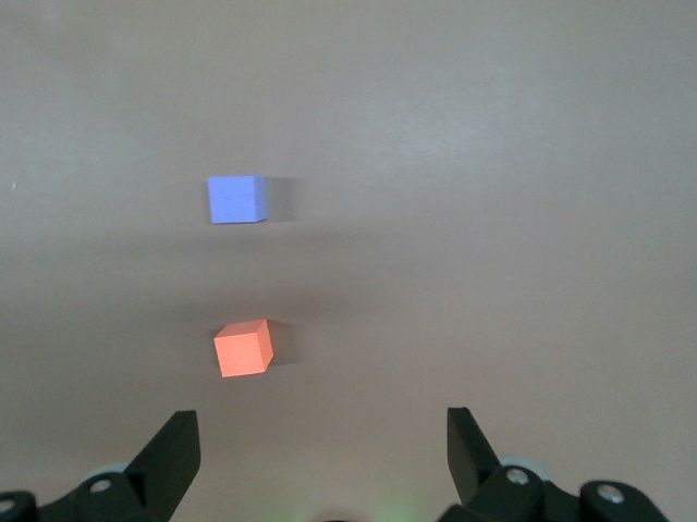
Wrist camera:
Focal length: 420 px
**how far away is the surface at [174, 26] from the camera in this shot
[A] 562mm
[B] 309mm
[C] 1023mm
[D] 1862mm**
A

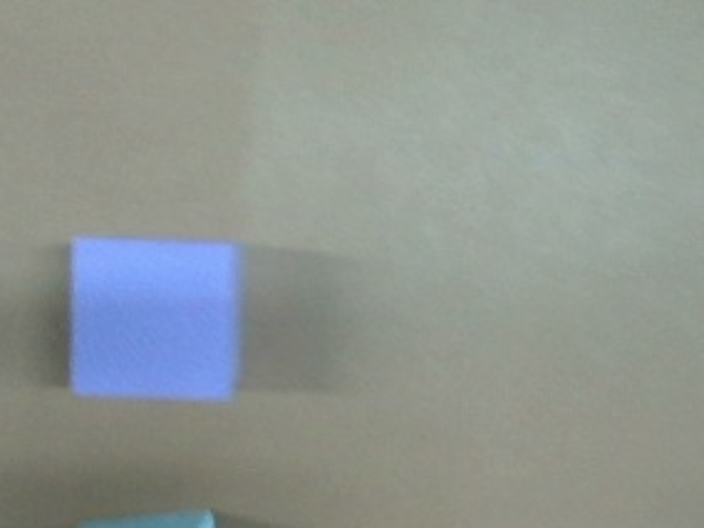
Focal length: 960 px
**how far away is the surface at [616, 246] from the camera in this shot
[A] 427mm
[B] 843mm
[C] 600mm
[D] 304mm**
A

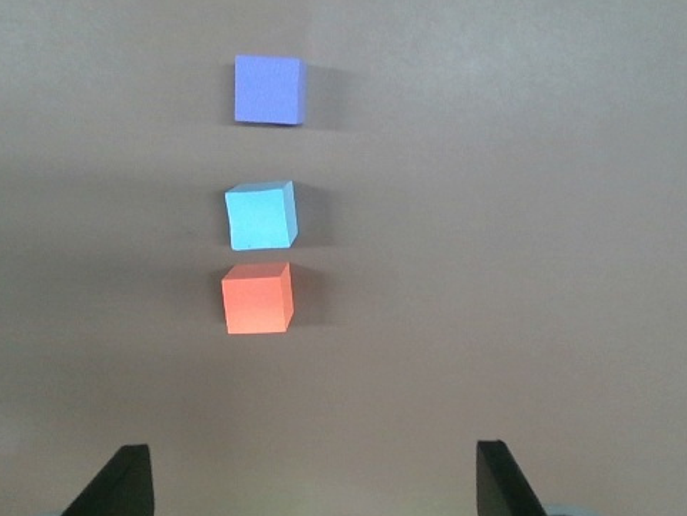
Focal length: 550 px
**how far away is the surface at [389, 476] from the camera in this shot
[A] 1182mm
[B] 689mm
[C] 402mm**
B

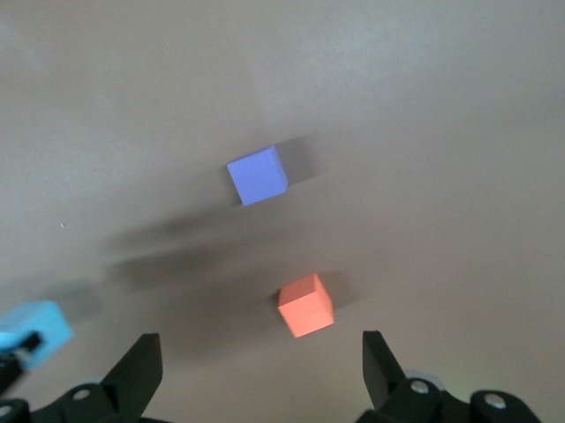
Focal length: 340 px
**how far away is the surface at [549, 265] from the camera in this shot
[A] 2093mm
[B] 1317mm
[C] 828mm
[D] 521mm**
D

